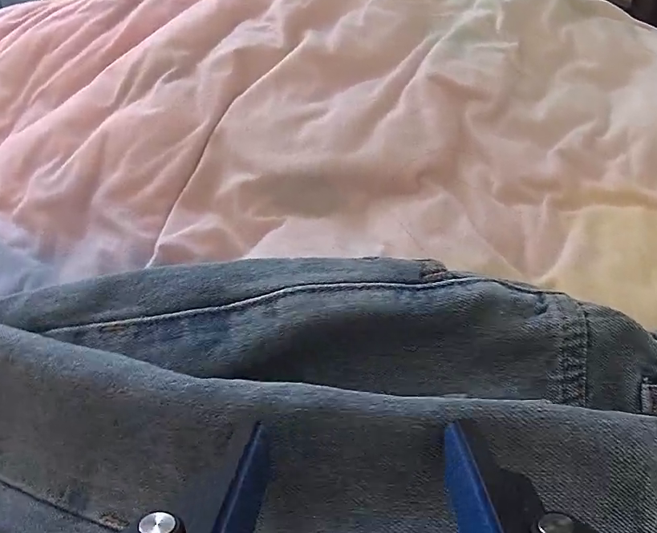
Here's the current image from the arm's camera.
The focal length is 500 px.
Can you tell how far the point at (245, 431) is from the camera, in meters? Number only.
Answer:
0.106
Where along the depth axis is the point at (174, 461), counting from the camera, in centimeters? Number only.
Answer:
12.4
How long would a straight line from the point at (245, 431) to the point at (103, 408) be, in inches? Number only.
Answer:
2.1
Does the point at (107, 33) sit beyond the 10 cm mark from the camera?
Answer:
Yes.
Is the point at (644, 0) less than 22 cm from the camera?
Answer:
No.
